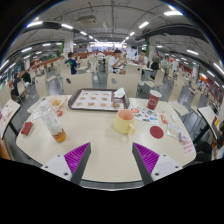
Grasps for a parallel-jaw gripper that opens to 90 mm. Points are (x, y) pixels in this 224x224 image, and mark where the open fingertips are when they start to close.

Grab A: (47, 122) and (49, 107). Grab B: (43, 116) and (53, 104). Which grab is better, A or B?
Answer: B

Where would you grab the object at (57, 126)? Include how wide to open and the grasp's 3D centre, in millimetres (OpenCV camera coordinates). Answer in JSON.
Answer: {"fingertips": [[37, 115], [55, 106]], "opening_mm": 84, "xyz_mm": [-241, -2, 254]}

